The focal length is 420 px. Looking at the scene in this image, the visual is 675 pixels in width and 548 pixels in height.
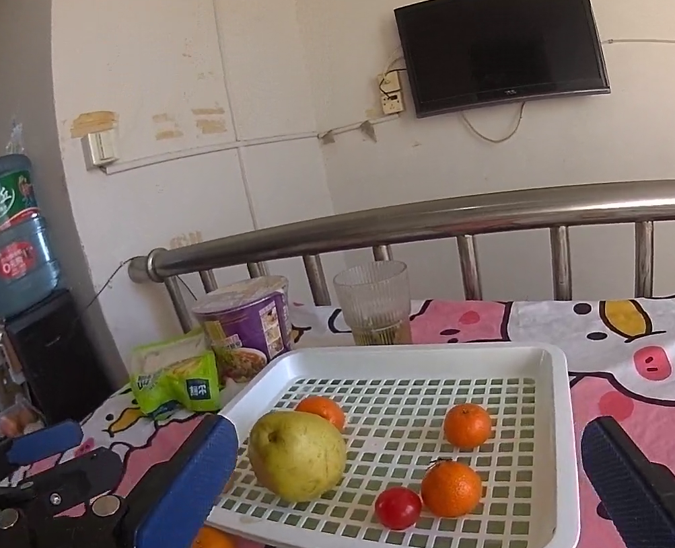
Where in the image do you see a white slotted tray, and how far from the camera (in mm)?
(564,456), 218 mm

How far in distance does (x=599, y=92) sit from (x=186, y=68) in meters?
1.401

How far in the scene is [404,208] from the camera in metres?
0.638

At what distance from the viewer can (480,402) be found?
0.341m

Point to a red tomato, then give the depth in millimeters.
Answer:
(399, 507), 223 millimeters

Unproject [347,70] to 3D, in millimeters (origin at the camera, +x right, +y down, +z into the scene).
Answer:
(16, -881, 1648)

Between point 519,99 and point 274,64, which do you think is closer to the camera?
point 519,99

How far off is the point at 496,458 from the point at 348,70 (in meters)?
1.714

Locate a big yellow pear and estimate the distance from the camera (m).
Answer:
[296, 456], 0.251 m

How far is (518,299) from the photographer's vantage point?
5.191 feet

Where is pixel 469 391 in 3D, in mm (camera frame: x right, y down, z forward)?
(121, 109, 359)

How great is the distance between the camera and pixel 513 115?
139.4 cm

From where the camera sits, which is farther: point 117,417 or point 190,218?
point 190,218

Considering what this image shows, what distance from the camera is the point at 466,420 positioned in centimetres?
28.1

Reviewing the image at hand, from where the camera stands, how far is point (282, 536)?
217mm

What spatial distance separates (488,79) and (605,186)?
1.052 metres

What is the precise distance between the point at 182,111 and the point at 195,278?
0.517 metres

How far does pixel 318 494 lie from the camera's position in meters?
0.263

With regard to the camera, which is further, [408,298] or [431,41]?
[431,41]

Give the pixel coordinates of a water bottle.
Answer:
[5,234]

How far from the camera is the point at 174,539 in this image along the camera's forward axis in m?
0.072
